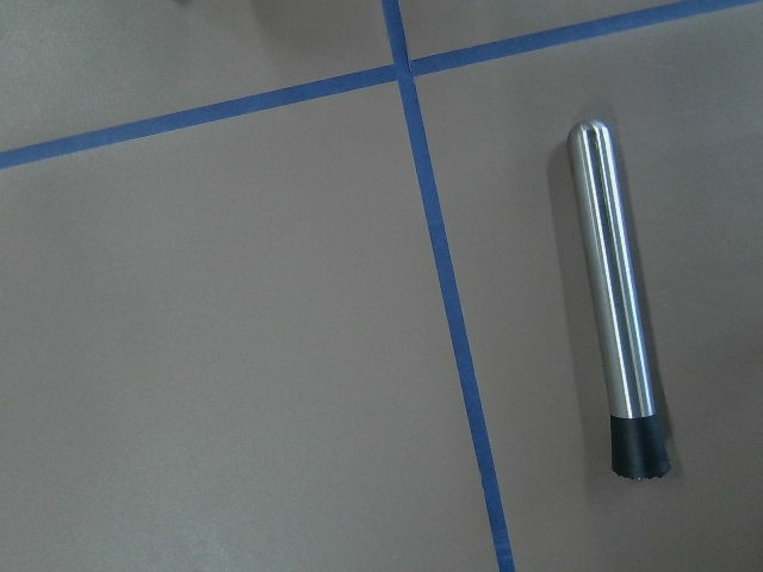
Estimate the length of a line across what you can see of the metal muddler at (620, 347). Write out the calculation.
Physical span ≈ 21.0 cm
Opposite edges: (582, 123), (642, 477)
Span in pixels = √((642 - 582)² + (477 - 123)²) = 359 px
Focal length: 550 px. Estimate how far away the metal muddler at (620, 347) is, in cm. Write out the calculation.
Depth = focal length · physical span / span in pixels = 550 · 21.0 / 359 = 32.2 cm
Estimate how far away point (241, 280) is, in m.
0.34
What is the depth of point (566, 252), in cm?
33.9
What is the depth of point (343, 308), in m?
0.34
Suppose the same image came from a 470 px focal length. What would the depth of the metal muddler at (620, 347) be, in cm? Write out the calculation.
Depth = focal length · physical span / span in pixels = 470 · 21.0 / 359 = 27.5 cm
